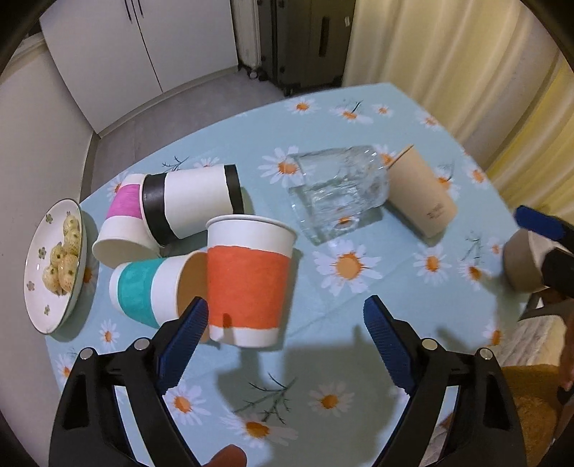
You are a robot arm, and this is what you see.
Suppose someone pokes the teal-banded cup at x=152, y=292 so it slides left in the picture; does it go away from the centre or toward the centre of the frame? away from the centre
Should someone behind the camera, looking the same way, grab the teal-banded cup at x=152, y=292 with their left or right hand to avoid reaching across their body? left
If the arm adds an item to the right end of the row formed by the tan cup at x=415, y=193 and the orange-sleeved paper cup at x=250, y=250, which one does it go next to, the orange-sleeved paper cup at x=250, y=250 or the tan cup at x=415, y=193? the tan cup
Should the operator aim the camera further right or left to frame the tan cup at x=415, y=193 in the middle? right
